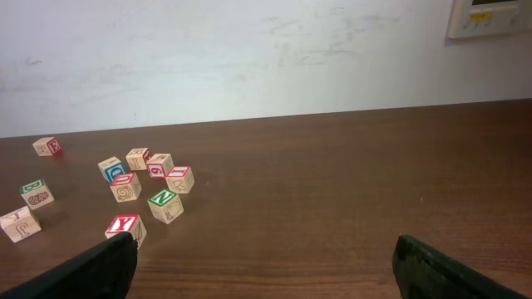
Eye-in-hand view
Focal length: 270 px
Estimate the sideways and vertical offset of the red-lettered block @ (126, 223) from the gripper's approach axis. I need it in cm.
left 16.3 cm, down 14.1 cm
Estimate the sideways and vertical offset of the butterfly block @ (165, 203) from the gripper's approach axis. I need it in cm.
left 12.8 cm, down 13.6 cm
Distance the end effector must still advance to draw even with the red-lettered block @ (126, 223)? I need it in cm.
about 17.8 cm
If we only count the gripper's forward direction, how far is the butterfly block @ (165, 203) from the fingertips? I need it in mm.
about 211 mm
